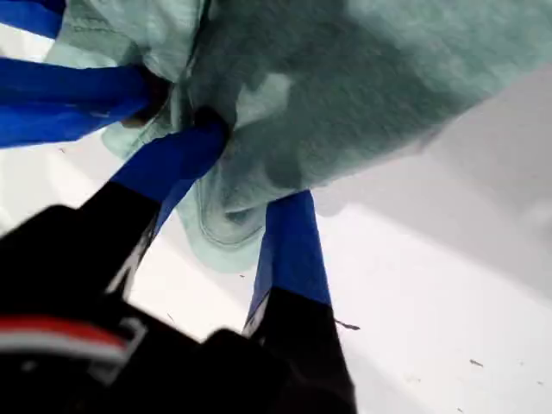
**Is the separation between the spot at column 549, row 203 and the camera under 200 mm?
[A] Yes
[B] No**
A

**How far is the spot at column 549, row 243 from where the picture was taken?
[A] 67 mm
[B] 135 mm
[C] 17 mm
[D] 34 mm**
B

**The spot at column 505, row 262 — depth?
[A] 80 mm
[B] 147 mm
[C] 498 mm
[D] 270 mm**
B

